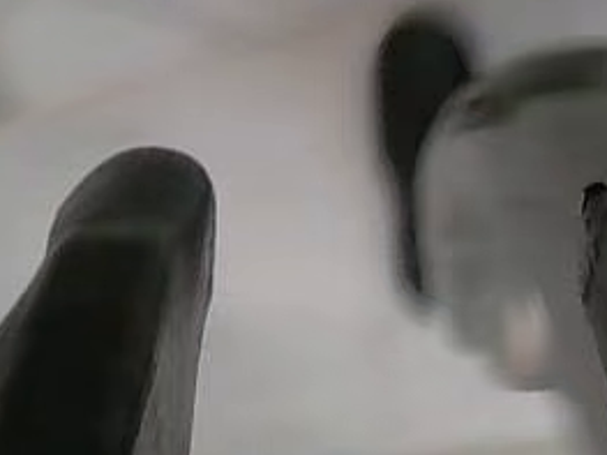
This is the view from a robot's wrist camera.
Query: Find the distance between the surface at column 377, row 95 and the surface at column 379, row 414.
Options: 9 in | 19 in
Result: 9 in
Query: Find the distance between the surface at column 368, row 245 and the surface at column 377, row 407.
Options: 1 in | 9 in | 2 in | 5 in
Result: 5 in
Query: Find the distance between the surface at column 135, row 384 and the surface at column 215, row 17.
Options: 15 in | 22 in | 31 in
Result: 22 in
